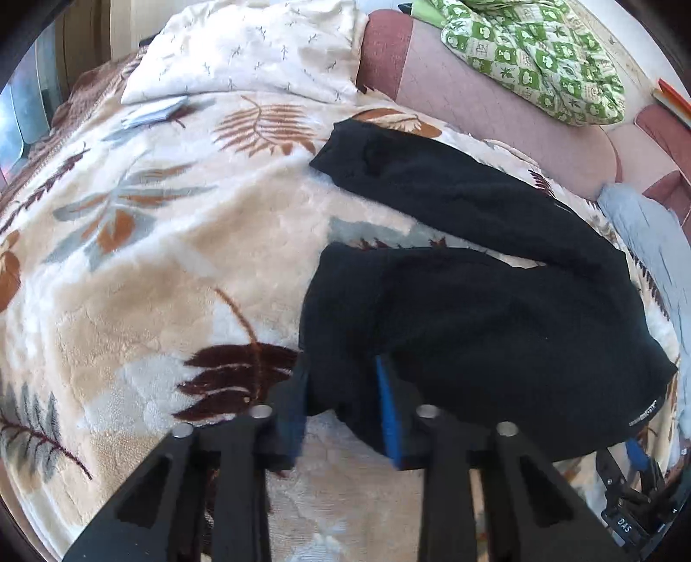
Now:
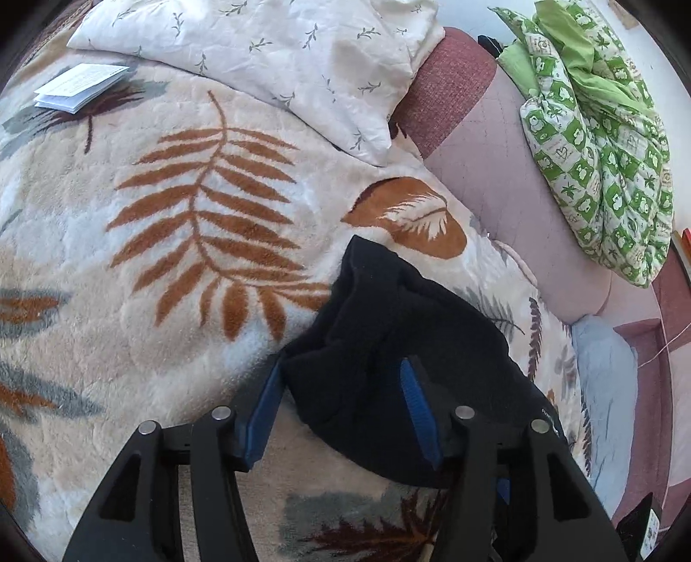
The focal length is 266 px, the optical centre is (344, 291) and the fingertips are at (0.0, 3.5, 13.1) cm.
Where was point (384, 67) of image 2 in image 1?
[332, 51]
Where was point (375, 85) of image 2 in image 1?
[333, 63]
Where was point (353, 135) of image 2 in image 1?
[333, 93]
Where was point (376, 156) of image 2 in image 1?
[352, 100]
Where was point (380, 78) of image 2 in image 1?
[334, 59]
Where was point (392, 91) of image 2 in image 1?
[345, 63]
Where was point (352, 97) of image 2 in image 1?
[322, 74]
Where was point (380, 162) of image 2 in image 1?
[356, 103]
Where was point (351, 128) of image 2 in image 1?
[330, 90]
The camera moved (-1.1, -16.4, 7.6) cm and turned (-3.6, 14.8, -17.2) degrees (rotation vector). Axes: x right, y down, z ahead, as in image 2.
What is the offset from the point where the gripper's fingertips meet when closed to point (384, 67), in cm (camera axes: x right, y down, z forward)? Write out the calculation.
Match in image 1: (332, 51)
Lens distortion: too large to triangulate
Depth by eye: about 16.8 cm
Right of the camera: about 3.5 cm
Down from the camera: about -19.4 cm
Offset = (right, down, depth) - fingertips = (3.5, -19.4, 16.8) - (0.0, 3.5, 13.1) = (3.5, -22.9, 3.7) cm
Between the fingers? no
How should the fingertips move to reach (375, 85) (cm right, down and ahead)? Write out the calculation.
Match in image 1: (333, 63)
Lens distortion: too large to triangulate
Depth by eye: about 18.4 cm
Right of the camera: about 2.8 cm
Down from the camera: about -18.4 cm
Offset = (right, down, depth) - fingertips = (2.8, -18.4, 18.4) - (0.0, 3.5, 13.1) = (2.8, -21.9, 5.3) cm
Between the fingers? no
